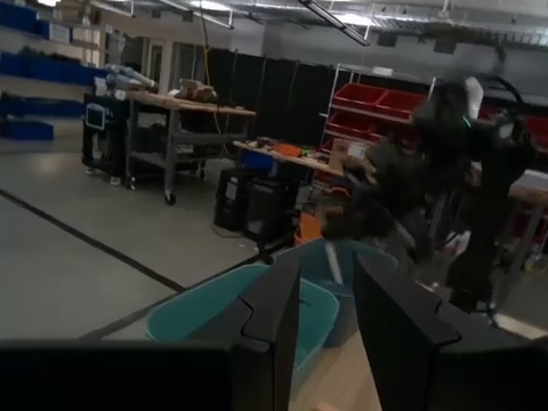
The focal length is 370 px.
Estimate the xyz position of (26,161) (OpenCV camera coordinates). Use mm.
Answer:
(-2794, -497, 4362)

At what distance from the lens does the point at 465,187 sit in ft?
1.531

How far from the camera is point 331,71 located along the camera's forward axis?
462.1 centimetres

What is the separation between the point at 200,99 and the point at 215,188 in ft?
3.505

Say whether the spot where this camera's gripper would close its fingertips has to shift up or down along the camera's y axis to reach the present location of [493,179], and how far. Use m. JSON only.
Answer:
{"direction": "up", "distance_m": 0.069}

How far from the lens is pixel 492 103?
4075 millimetres

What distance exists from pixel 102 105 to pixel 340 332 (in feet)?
13.582

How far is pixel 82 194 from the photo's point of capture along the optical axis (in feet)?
12.133

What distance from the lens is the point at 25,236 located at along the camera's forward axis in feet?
8.775

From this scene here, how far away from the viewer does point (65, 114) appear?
17.821ft

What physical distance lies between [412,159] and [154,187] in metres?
4.102

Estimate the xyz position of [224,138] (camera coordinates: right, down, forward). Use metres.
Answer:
(-0.557, -0.761, 4.278)

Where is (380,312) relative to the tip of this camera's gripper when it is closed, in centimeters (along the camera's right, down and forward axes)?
(0.6, 0.4, -2.7)

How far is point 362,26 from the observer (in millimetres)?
4722

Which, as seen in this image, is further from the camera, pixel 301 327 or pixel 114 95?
pixel 114 95

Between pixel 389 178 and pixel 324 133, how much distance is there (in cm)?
417.0

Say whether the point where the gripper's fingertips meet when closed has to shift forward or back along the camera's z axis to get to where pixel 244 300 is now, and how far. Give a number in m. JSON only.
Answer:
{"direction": "back", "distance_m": 0.035}

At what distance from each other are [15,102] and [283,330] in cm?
613.4

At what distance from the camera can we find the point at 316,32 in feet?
16.129

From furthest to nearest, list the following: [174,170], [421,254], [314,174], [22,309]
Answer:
[174,170], [314,174], [22,309], [421,254]

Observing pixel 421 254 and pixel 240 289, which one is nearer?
pixel 421 254

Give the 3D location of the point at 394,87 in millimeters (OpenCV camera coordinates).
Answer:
(1482, -1449, 4445)

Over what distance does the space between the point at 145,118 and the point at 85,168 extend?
3.138ft

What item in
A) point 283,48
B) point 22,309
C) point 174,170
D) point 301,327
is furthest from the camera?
point 283,48

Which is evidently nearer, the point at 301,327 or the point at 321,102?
the point at 301,327

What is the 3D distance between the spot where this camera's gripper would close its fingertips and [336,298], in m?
0.509

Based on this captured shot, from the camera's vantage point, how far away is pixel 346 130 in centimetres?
440.4
